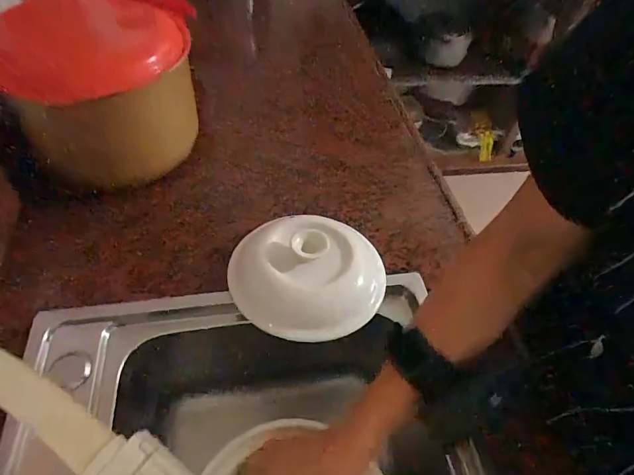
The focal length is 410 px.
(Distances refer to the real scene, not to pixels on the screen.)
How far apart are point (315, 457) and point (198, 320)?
0.192 meters

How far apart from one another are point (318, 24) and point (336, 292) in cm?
26.0

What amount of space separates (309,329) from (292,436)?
0.119 m

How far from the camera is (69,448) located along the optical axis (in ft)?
0.611

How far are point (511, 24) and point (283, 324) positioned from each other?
1.206 m

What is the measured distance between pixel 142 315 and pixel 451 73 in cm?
120.7

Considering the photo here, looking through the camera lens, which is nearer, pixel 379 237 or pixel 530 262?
pixel 530 262

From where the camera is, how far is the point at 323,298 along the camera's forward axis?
0.436 m

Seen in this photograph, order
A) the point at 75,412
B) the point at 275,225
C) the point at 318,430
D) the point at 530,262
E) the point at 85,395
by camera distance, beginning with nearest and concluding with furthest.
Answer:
the point at 75,412 → the point at 530,262 → the point at 85,395 → the point at 318,430 → the point at 275,225

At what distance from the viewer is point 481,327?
0.347 m

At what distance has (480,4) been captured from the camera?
40.89 inches

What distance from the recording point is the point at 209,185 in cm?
59.2

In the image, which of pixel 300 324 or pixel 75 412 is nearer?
pixel 75 412

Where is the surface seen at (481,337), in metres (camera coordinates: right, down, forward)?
(0.141, 0.085, 0.348)

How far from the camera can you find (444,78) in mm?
1291

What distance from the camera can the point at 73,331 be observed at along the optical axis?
41.6 cm

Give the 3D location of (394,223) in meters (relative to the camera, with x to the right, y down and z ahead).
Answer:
(0.109, -0.020, 0.570)

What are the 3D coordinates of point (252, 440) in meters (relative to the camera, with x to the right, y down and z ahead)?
(-0.068, 0.215, 0.430)

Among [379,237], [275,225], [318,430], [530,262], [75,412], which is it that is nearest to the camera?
[75,412]

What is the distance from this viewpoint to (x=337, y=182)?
0.601 meters

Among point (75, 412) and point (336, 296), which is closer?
point (75, 412)

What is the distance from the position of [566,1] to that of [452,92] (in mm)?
386

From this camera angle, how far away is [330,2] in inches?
11.70
